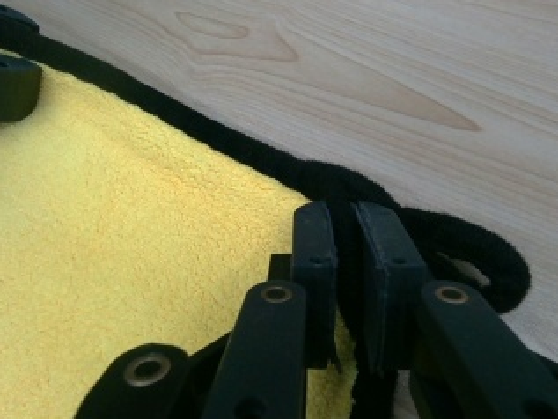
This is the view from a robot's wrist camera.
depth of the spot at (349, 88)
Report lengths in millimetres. 139 millimetres
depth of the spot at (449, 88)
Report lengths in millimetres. 132 millimetres
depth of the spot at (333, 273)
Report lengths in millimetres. 72 millimetres
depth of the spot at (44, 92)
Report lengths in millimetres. 149 millimetres
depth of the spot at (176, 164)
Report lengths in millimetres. 118 millimetres
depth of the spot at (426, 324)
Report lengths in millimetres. 61 millimetres
